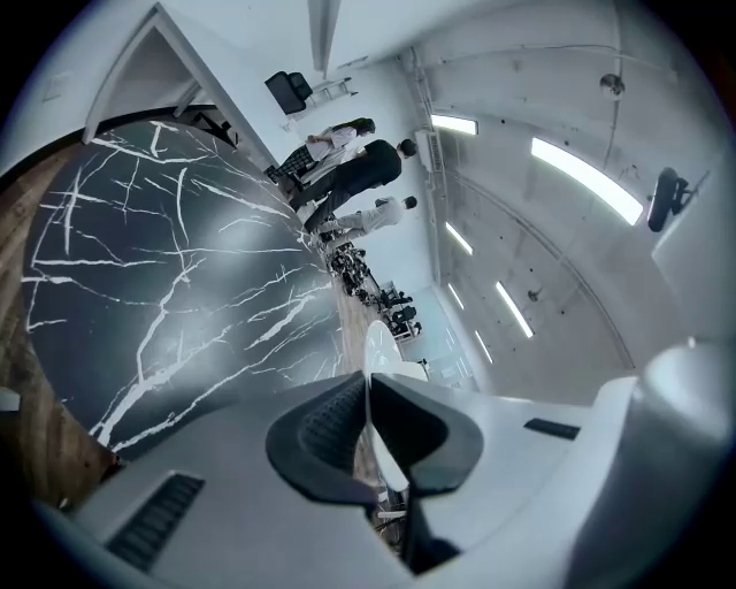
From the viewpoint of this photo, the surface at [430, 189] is 417 cm away.
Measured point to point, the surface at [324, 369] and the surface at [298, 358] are 11 cm apart.
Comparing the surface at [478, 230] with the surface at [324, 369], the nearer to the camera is the surface at [324, 369].
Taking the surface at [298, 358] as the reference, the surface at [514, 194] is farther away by 185 cm.
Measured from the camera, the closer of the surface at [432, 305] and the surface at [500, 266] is the surface at [500, 266].
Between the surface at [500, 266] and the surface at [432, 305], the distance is 303 cm.
